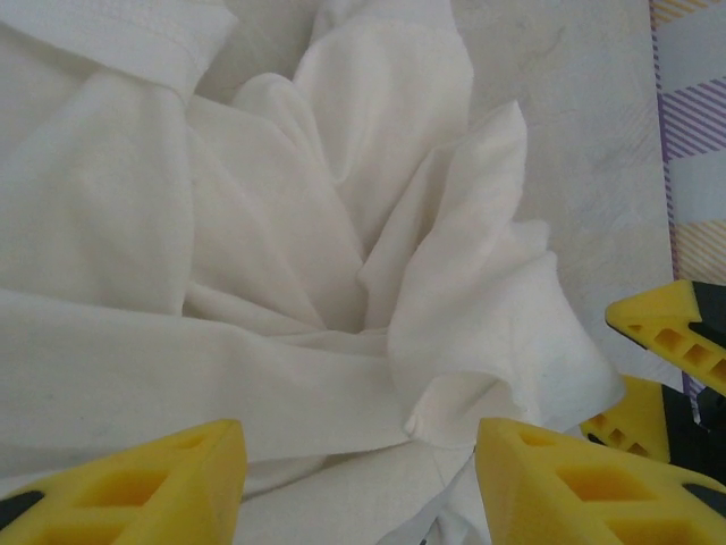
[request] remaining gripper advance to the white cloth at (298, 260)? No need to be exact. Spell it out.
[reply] Eighty-three millimetres.
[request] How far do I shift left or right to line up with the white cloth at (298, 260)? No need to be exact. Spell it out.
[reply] Left by twenty-two millimetres.
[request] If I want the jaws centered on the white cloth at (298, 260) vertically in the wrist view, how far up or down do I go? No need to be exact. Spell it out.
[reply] Up by four millimetres.
